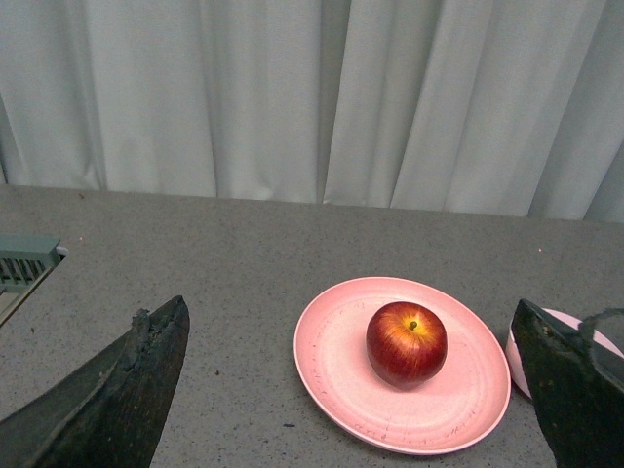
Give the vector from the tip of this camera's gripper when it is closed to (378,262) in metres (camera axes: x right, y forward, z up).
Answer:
(0.091, 0.484, -0.016)

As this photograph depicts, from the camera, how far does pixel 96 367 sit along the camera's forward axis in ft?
0.23

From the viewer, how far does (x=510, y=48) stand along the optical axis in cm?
57.5

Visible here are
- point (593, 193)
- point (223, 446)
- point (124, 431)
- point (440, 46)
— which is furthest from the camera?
point (593, 193)

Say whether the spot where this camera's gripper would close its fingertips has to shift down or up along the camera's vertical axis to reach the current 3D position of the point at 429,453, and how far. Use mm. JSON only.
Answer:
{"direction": "down", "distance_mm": 161}

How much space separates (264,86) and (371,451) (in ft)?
1.74

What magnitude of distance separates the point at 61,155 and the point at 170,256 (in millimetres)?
328

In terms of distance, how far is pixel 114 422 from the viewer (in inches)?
2.70

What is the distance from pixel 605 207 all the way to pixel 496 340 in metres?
0.51

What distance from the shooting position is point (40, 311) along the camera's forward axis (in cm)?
47.0

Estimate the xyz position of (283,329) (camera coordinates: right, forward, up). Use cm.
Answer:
(-3.3, 46.6, -10.7)

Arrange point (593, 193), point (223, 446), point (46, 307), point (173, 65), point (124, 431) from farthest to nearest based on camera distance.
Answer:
point (593, 193), point (173, 65), point (46, 307), point (223, 446), point (124, 431)

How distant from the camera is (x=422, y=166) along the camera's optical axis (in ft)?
2.21

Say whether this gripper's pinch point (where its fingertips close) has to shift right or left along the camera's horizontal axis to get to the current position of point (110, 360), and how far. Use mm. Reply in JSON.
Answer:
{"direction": "left", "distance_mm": 48}

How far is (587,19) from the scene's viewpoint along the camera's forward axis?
557 mm

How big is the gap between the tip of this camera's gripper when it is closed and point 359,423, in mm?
306

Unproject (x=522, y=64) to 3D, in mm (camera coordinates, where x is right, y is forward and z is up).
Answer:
(319, 584, 265)

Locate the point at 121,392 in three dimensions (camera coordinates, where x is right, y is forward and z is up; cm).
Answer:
(-3.4, 6.9, -2.7)

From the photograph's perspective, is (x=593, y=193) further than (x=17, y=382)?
Yes

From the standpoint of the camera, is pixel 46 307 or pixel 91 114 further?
pixel 91 114

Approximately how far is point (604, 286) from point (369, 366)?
1.364 ft

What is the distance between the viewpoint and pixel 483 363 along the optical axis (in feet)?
1.38

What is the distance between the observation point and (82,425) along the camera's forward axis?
2.40 inches

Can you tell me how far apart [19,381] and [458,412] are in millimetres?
441

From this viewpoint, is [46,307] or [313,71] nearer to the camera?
[46,307]

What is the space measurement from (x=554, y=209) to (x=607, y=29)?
305 mm

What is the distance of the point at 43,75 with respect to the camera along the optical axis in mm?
620
